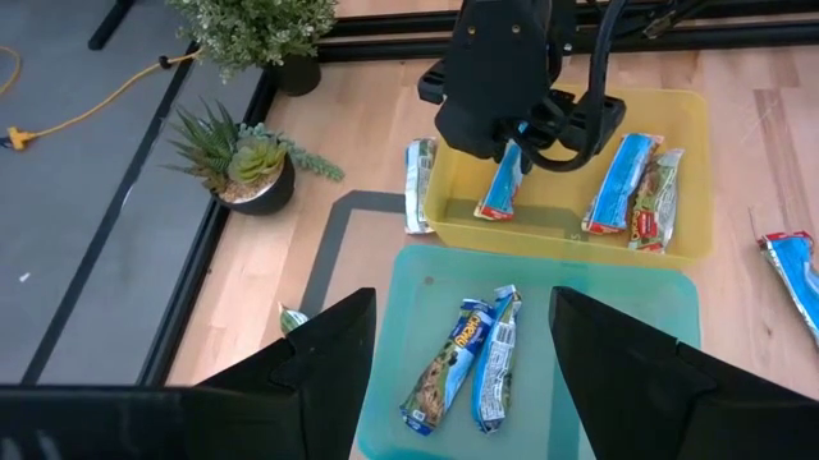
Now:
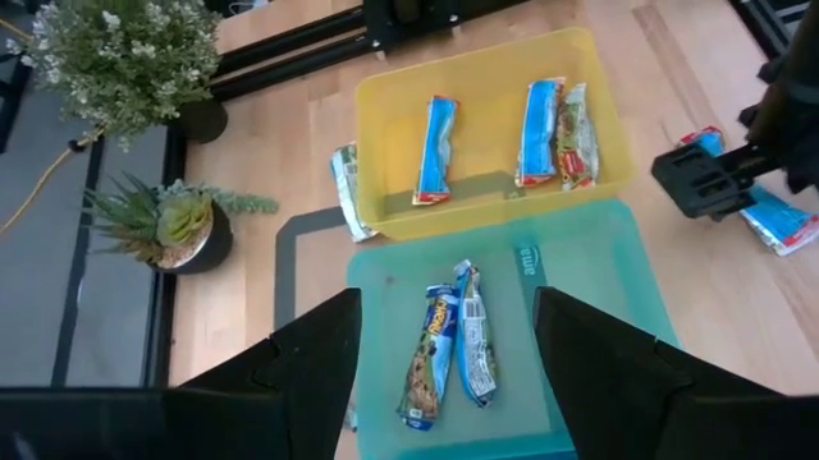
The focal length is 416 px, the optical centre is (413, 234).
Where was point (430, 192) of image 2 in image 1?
[494, 208]
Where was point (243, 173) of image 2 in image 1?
[320, 135]
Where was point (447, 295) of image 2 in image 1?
[482, 313]
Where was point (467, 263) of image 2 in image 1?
[512, 289]
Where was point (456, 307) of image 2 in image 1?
[488, 326]
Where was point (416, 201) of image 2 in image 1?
[478, 212]
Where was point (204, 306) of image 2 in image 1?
[247, 247]
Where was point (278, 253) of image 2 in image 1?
[330, 220]
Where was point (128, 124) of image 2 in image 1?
[234, 59]
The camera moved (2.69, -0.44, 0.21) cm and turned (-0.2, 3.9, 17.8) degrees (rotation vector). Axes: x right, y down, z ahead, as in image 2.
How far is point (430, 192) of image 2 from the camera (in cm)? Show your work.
Same point in image 1: (494, 208)
Lens distortion: small
Corrected for the turn = (494, 208) rotated by (0.2, -3.9, -17.8) degrees = (454, 188)
Disparity in x = 454 − 430 = 24 px
Pixels from centre = 454 − 413 = 41 px
Depth = (focal length × move right − pixels from centre × move ahead) / disparity = (416 × 2.69 − 41 × 0.21) / 24 = (1119.04 − 8.61) / 24 = 1110.43 / 24 = 46.3 cm
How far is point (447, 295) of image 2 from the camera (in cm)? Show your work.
Same point in image 1: (482, 313)
Lens distortion: small
Corrected for the turn = (482, 313) rotated by (0.2, -3.9, -17.8) degrees = (474, 290)
Disparity in x = 474 − 447 = 27 px
Pixels from centre = 474 − 413 = 61 px
Depth = (focal length × move right − pixels from centre × move ahead) / disparity = (416 × 2.69 − 61 × 0.21) / 27 = (1119.04 − 12.81) / 27 = 1106.23 / 27 = 41.0 cm
